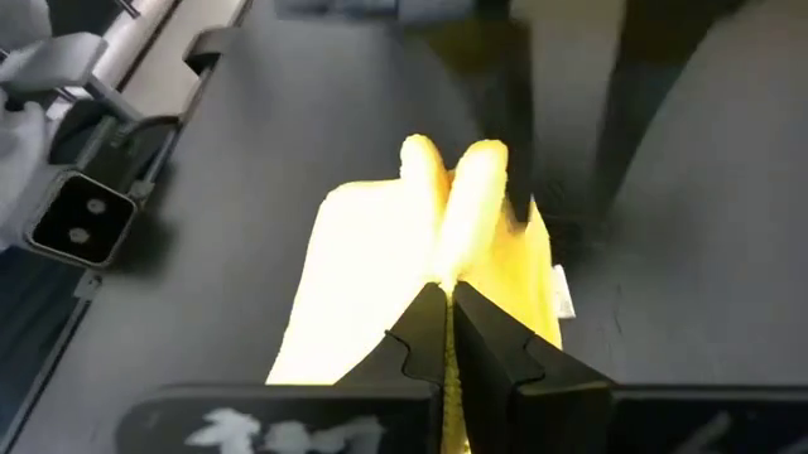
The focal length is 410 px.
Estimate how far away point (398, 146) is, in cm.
21.9
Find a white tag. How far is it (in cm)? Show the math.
Pixel: (562, 298)
Edge pixels: (554, 267), (567, 318)
Size in pixels = sqrt((567 - 554)^2 + (318 - 267)^2) = 53 px
Real size ≈ 2.1 cm
Distance = focal length * real size / size in pixels = 410 * 2.1 / 53 = 16.2 cm
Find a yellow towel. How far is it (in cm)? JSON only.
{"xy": [369, 256], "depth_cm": 14.7}
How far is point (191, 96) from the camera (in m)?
0.285
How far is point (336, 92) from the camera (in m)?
0.248
